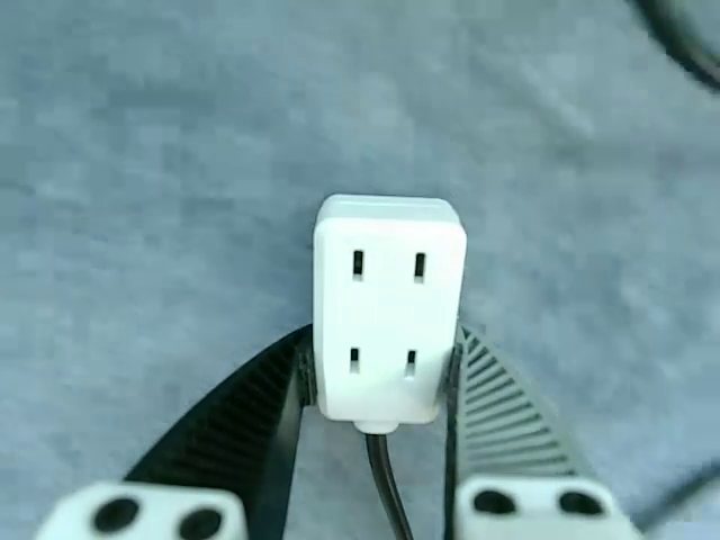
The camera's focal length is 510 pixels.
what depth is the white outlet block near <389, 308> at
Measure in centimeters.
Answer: 11.1 cm.
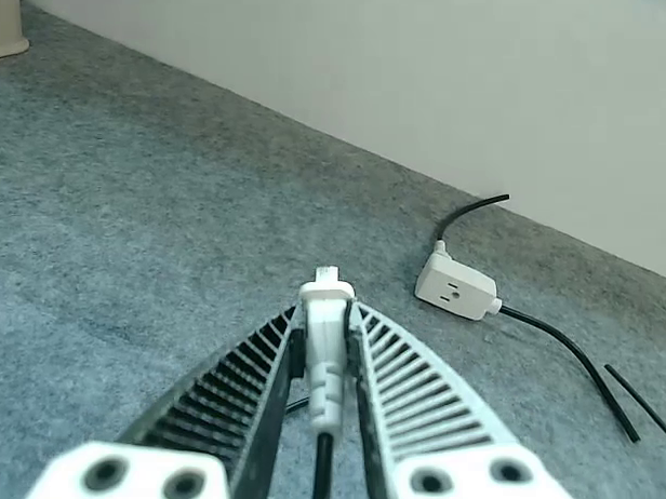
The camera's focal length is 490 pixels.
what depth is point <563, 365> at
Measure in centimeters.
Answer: 33.9 cm.
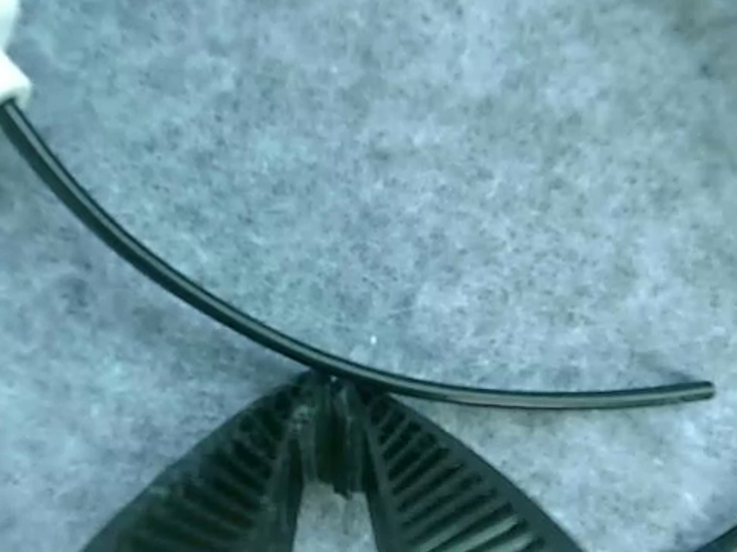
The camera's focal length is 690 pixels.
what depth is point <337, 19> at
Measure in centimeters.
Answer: 12.3 cm.
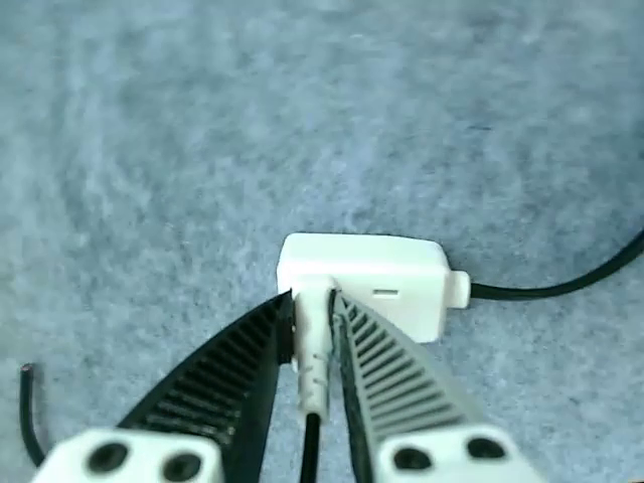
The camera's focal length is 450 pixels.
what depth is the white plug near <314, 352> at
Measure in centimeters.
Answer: 12.7 cm.
